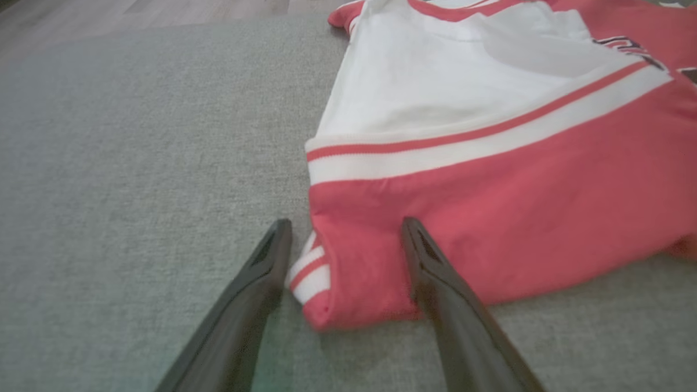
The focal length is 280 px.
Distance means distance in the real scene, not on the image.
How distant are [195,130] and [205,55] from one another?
84mm

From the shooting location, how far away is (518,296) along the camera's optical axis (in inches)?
3.41

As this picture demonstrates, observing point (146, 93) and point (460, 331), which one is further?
point (146, 93)

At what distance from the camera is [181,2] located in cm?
122.5

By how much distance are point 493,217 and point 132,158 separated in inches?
6.07

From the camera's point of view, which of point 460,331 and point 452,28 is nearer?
point 460,331

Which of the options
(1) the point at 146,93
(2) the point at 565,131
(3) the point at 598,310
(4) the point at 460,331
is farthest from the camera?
(1) the point at 146,93

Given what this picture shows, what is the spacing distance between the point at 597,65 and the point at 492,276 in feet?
0.382

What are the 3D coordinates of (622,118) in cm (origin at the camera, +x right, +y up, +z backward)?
(10.8, 3.1, -10.9)

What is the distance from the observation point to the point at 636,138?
105 mm

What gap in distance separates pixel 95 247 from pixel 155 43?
0.603ft

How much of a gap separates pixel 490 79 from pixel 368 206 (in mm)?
91

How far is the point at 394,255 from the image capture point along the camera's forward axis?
9.5 centimetres

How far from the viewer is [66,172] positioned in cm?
12.4

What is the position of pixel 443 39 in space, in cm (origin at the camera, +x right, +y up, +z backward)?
(5.4, 8.9, -16.1)

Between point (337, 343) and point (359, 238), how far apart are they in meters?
0.033

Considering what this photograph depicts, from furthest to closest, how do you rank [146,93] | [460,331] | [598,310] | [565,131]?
[146,93]
[565,131]
[598,310]
[460,331]

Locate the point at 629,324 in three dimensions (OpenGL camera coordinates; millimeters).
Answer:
(86, -39, -82)

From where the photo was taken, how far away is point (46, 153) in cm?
13.4

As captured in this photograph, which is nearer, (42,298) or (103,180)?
(42,298)

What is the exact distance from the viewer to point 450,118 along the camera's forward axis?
0.118m

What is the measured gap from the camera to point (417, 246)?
0.087 metres

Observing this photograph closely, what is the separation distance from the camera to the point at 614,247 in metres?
0.090
